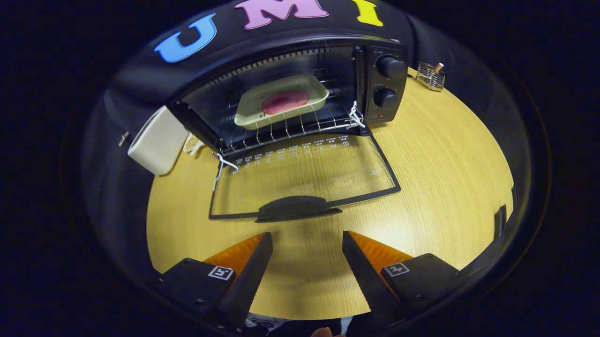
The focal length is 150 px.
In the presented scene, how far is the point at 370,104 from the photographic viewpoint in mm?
195

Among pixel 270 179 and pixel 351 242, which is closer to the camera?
pixel 351 242

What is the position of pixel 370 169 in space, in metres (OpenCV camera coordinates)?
(0.102, -0.009, 0.221)

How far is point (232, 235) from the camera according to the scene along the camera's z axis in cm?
21.8

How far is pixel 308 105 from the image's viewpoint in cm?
18.8

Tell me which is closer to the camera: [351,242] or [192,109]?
[351,242]

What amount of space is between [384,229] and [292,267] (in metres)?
0.142

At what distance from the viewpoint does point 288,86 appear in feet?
0.769

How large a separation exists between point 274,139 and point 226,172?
134 millimetres

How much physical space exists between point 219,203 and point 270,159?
13.5 centimetres

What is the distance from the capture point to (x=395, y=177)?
0.664 ft

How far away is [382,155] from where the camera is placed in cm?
22.0

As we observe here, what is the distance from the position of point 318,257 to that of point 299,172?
0.151m

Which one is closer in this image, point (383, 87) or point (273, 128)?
point (383, 87)

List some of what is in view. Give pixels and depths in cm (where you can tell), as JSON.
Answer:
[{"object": "door handle", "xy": [295, 207]}, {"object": "lowered door", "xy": [304, 175], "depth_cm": 24.0}, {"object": "food tray", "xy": [281, 100], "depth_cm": 21.3}, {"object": "toaster oven", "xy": [384, 79], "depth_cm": 15.0}]

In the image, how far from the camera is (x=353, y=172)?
0.737ft

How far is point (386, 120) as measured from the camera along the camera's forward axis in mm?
230

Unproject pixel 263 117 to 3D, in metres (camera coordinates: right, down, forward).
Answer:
(-0.058, -0.094, 0.199)
